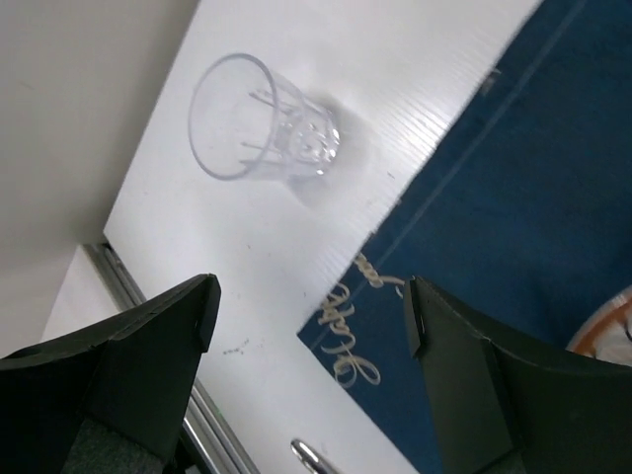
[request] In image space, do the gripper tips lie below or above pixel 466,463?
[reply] above
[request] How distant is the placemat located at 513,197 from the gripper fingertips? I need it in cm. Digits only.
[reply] 16.1
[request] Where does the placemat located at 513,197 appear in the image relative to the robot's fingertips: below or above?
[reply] above
